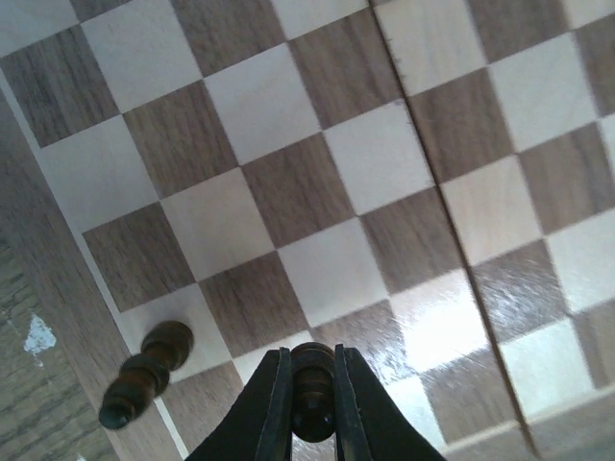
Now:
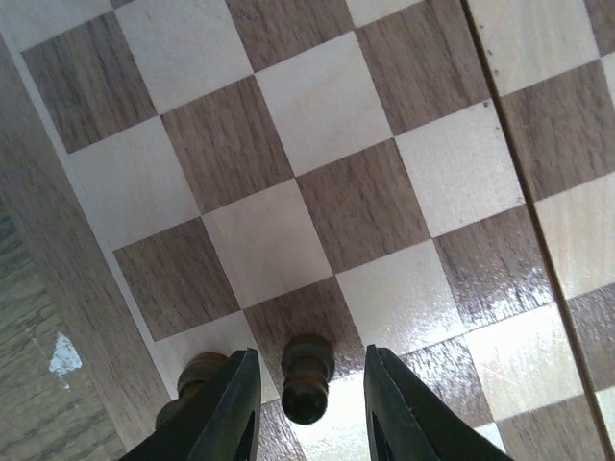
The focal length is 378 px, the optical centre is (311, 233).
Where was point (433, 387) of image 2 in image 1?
[364, 345]
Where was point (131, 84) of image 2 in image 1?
[96, 88]
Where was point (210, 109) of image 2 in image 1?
[166, 108]
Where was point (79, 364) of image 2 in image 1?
[52, 343]
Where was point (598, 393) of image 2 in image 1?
[500, 344]
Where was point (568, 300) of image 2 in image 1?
[473, 266]
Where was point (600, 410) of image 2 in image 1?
[502, 358]
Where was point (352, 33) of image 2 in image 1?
[284, 44]
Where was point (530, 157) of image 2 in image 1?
[436, 147]
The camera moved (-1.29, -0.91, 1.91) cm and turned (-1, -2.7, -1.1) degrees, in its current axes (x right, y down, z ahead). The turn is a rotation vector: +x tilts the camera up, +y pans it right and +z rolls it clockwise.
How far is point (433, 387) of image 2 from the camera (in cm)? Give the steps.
Match in image 1: (364, 345)
Lens distortion: small
With the camera's turn undone = (364, 345) rotated by (1, 2.7, 1.1) degrees = (380, 340)
Disparity in x = 380 - 433 = -53 px
Pixels from centre = 380 - 311 = 69 px
Depth = (focal length · move right - pixels from centre · move ahead) / disparity = (378 · (-1.29) - 69 · 1.91) / (-53) = (-487.62 - 131.79) / (-53) = -619.41 / (-53) = 11.7 cm
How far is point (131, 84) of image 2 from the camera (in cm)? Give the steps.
Match in image 1: (96, 88)
Lens distortion: small
With the camera's turn undone = (96, 88) rotated by (1, 2.7, 1.1) degrees = (120, 80)
Disparity in x = 120 - 131 = -11 px
Pixels from centre = 120 - 311 = -191 px
Depth = (focal length · move right - pixels from centre · move ahead) / disparity = (378 · (-1.29) - (-191) · 1.91) / (-11) = (-487.62 - (-364.81)) / (-11) = -122.81 / (-11) = 11.2 cm
